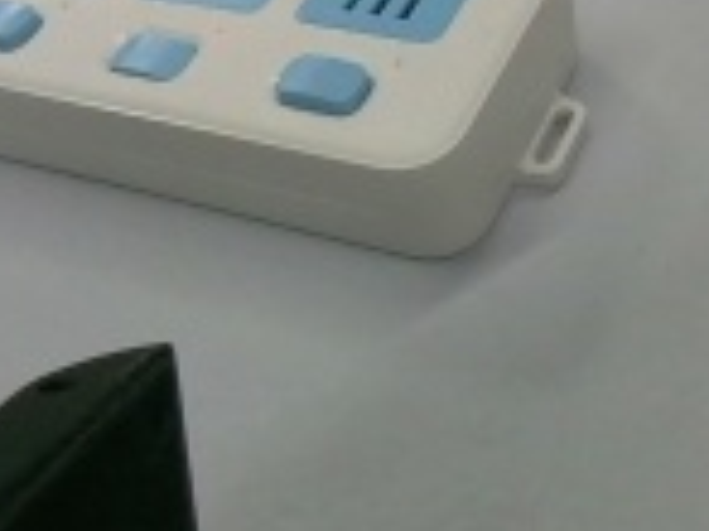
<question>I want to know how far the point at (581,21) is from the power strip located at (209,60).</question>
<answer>My estimate is 0.09 meters.</answer>
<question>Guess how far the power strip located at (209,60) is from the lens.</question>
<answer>It's about 0.23 meters away.</answer>
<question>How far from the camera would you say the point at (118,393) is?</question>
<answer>0.09 meters from the camera.</answer>
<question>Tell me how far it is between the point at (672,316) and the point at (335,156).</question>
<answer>About 0.07 meters apart.</answer>
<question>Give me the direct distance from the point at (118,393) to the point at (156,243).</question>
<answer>Best guess: 0.16 meters.</answer>
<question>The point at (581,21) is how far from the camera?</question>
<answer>Close to 0.25 meters.</answer>
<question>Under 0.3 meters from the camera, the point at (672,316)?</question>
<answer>yes</answer>
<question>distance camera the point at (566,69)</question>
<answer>The point at (566,69) sits about 0.23 meters away.</answer>
